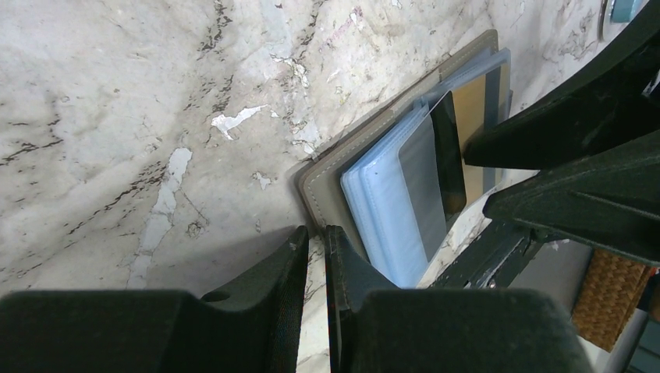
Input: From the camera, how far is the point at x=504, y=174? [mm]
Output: 253 mm
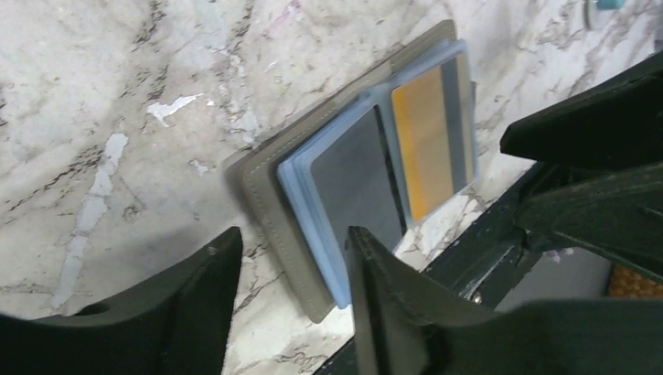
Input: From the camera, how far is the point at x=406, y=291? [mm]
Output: 85 mm
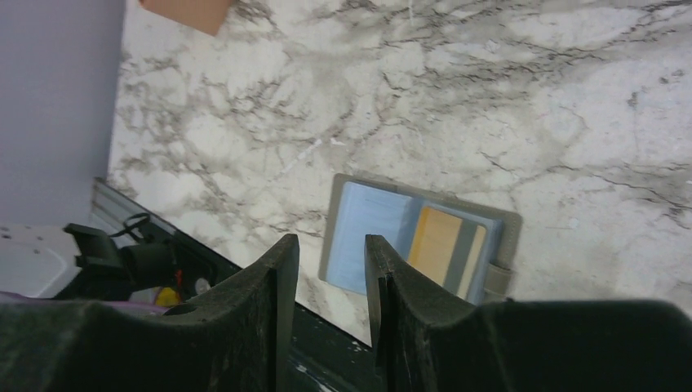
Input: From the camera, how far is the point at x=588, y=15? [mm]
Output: 230 mm
